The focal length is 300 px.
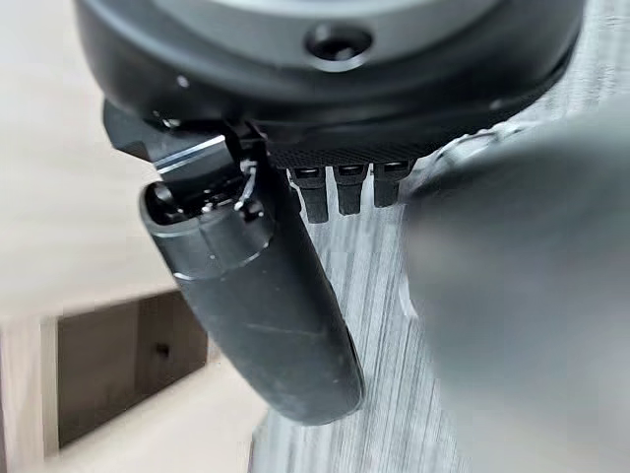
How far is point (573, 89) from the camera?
1.572 ft

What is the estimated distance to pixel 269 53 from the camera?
0.043 m

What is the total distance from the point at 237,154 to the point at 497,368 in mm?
155

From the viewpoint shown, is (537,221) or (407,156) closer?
(407,156)

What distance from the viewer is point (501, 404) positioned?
14.6 cm

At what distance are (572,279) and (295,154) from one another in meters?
0.121

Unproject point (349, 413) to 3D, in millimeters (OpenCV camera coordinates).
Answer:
(15, 70, 123)

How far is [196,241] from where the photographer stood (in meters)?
0.063

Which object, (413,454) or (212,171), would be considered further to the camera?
(413,454)

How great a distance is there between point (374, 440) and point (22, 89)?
0.824 m

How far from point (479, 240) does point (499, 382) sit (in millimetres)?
70

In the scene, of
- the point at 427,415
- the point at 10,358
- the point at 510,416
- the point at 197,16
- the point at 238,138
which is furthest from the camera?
the point at 427,415

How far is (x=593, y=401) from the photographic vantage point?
0.113 metres

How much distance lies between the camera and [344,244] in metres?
0.650

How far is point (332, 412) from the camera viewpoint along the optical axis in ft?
0.352

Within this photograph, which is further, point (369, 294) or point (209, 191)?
point (369, 294)

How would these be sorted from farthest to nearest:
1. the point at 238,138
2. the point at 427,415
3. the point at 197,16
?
the point at 427,415 > the point at 238,138 > the point at 197,16

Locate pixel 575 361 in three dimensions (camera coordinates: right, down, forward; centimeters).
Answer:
(10.3, 4.6, 11.5)

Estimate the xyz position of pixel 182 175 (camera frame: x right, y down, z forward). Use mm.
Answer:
(-27, -14, 61)

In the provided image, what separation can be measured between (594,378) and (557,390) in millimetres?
16

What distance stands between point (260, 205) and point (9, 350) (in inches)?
16.63

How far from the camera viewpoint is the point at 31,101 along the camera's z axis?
0.279m

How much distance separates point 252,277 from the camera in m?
0.070
